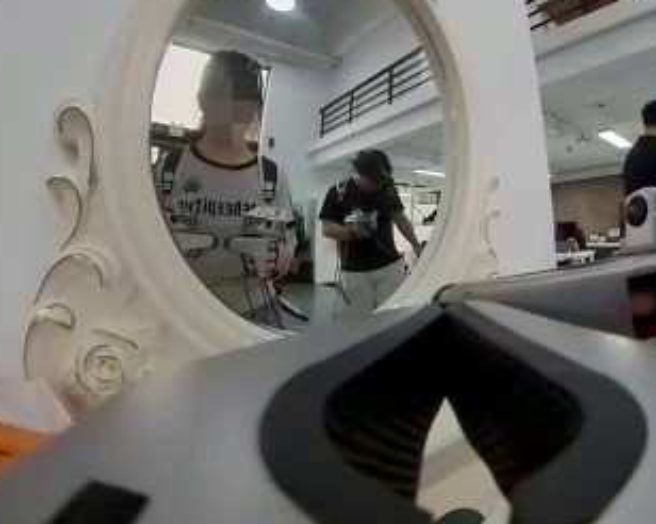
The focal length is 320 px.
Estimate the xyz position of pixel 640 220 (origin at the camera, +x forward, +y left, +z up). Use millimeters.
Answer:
(126, -171, 10)

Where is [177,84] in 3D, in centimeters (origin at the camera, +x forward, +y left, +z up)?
(31.3, 17.4, 17.7)

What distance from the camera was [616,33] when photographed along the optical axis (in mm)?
1421

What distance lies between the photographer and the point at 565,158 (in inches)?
152.44

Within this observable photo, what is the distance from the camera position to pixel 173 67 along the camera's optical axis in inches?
11.92

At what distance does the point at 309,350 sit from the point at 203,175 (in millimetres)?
314

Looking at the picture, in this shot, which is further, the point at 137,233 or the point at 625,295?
the point at 137,233

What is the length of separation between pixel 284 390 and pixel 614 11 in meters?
3.238

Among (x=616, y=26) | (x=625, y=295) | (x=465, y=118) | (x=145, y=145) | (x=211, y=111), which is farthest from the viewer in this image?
(x=616, y=26)

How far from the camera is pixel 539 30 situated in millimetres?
2037

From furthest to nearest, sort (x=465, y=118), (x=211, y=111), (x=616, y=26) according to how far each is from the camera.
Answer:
(x=616, y=26), (x=465, y=118), (x=211, y=111)

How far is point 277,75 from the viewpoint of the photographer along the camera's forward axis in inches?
14.93

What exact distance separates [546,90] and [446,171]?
3.088 metres

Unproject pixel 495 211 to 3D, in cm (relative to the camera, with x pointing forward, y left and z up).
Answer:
(52.2, -29.7, 7.8)

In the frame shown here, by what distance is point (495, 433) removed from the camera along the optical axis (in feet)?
0.296

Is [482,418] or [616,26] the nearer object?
[482,418]

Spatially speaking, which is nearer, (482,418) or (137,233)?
(482,418)

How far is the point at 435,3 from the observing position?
405 millimetres

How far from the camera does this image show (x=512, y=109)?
0.569 metres

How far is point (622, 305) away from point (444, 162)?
453 mm

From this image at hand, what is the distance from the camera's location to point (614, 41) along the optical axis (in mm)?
1468

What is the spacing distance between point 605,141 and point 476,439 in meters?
5.404

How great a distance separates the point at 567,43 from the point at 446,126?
9.073 feet
